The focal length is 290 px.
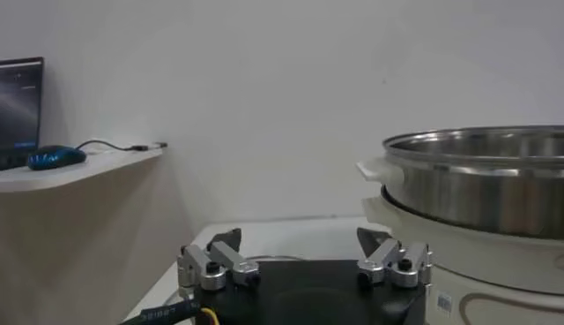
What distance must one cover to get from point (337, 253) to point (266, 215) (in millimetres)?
249

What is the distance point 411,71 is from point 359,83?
12.3 centimetres

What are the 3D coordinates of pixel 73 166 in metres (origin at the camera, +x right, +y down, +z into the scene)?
(-0.366, 0.002, 0.496)

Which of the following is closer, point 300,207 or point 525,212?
point 525,212

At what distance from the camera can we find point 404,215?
34.0cm

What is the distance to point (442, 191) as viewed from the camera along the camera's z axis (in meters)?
0.291

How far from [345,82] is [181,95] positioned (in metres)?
0.403

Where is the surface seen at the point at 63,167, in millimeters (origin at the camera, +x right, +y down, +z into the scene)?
(-379, 4, 490)

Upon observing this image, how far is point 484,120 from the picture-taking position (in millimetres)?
680

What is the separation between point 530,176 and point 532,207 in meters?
0.028

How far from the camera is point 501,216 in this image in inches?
10.11

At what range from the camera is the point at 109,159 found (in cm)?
56.3

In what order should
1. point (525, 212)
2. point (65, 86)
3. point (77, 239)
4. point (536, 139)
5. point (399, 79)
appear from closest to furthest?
point (525, 212) → point (536, 139) → point (399, 79) → point (65, 86) → point (77, 239)

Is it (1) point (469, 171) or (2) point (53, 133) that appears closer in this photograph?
(1) point (469, 171)

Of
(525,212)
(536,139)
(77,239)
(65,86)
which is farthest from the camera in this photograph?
(77,239)

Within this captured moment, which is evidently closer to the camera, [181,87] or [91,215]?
[181,87]

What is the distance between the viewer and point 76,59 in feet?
2.358

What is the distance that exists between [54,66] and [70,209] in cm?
37.4

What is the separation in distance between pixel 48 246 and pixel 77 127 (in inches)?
13.92

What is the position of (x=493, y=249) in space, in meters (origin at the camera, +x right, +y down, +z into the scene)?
(0.195, 0.078, 0.267)

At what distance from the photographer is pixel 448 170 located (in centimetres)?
28.3

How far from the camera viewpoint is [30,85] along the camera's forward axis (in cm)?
71.4

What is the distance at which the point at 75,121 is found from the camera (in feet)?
2.440
